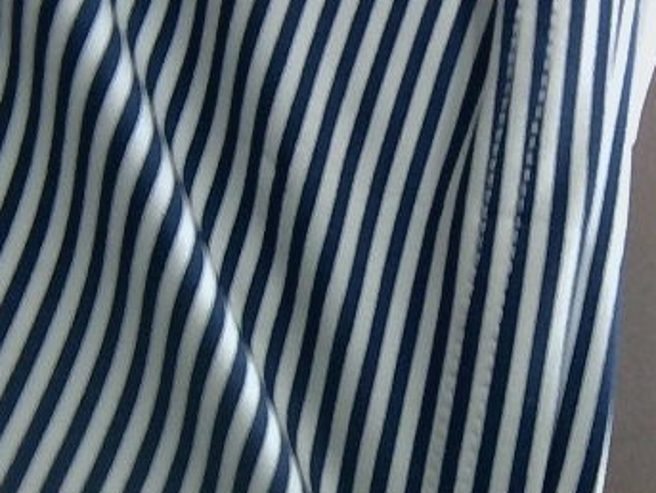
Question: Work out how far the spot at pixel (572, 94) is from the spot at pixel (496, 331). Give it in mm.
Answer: 52

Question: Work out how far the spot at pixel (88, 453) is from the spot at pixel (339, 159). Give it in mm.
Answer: 77

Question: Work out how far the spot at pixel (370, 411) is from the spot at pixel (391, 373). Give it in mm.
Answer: 9

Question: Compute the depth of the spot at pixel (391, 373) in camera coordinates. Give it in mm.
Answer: 177

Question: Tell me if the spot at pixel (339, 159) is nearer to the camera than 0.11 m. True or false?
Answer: false

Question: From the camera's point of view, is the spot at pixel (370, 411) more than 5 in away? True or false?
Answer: true

